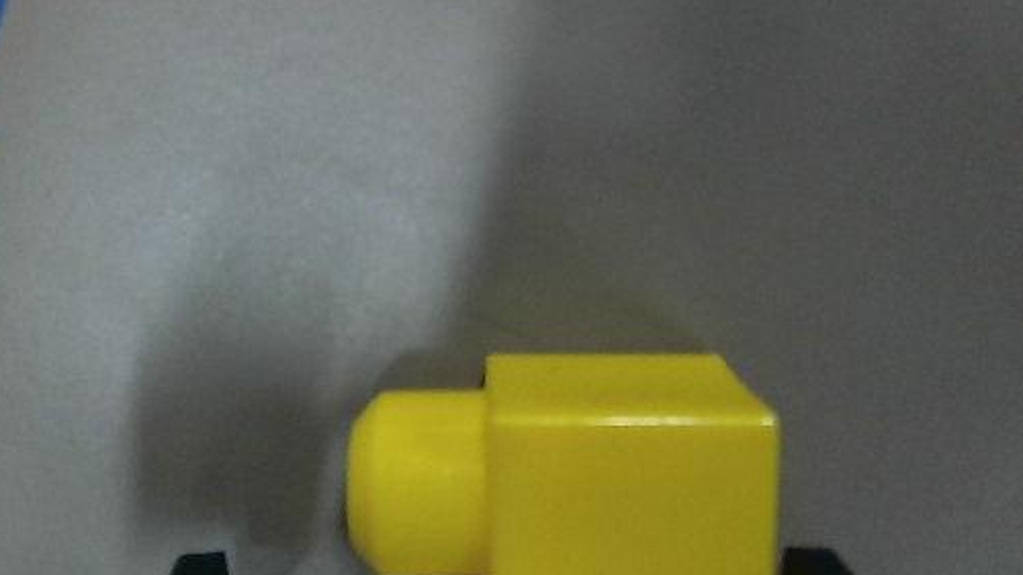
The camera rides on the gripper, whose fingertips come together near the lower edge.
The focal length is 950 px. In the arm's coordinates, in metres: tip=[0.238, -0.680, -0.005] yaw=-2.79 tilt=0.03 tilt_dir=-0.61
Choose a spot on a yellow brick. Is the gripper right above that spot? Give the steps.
Yellow brick: pixel (627, 533)
Where the gripper would land: (510, 567)
Gap right in the picture ≈ 0.014 m
Gap up in the picture ≈ 0.020 m
Picture right, in the arm's axes = (cos(yaw), sin(yaw)) = (cos(-2.79), sin(-2.79)) = (-0.939, -0.344)
Picture up, in the arm's axes = (-sin(yaw), cos(yaw)) = (0.344, -0.939)
Move = gap right * picture right + gap up * picture up = 0.014 * (-0.939, -0.344) + 0.020 * (0.344, -0.939) = (-0.006, -0.024) m
New position = tip + move = (0.238, -0.680) + (-0.006, -0.024) = (0.232, -0.704) m
Length of the move = sqrt((-0.006)^2 + (-0.024)^2) = 0.025 m
Lined up (within 0.02 m)? 0.025 >= 0.02, so no
